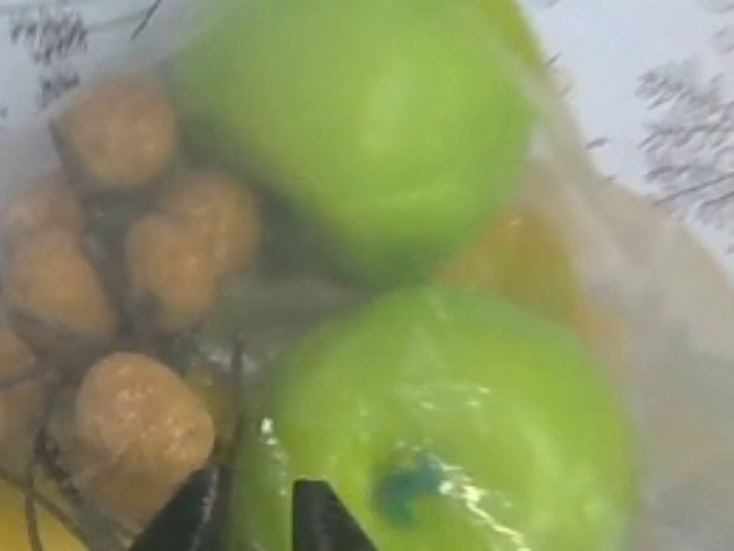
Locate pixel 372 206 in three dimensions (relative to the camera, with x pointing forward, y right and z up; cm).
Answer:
(21.9, 0.1, 1.3)

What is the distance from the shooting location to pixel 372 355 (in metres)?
0.175

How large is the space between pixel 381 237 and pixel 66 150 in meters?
0.065

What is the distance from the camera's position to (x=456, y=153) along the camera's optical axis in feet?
0.736

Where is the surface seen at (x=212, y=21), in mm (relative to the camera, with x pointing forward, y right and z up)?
(223, -31, 50)

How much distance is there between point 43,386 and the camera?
0.644 ft

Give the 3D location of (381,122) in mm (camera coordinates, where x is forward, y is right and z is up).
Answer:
(219, 2, 29)

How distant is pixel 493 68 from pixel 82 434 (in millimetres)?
111

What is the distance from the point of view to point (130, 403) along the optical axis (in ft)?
0.574

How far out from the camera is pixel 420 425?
173 millimetres

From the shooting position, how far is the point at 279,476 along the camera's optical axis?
0.169 metres

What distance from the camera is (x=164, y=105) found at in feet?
0.716

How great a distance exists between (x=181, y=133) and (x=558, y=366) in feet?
0.287

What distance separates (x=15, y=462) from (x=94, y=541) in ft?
0.068

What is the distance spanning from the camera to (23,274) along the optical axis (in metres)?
0.205

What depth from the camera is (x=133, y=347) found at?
20.2 centimetres

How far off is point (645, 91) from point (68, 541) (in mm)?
208
